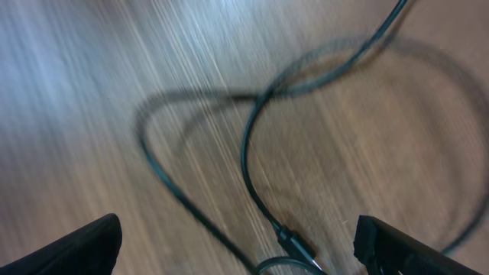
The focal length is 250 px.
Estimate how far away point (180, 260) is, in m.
0.150
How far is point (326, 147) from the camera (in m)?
0.150
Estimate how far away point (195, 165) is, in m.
0.152
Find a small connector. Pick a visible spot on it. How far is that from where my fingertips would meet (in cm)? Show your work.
Where the fingertips would meet: pixel (241, 227), depth ≈ 9.5 cm
Small connector: pixel (294, 244), depth ≈ 14.6 cm
Ahead = object depth - fingertip depth = 14.6 - 9.5 = 5.1 cm
Right of the fingertips ≈ 3.1 cm
Down from the fingertips ≈ 2.9 cm
Distance = √(ahead² + right² + down²) = √(5.1² + 3.1² + 2.9²) = 6.6 cm
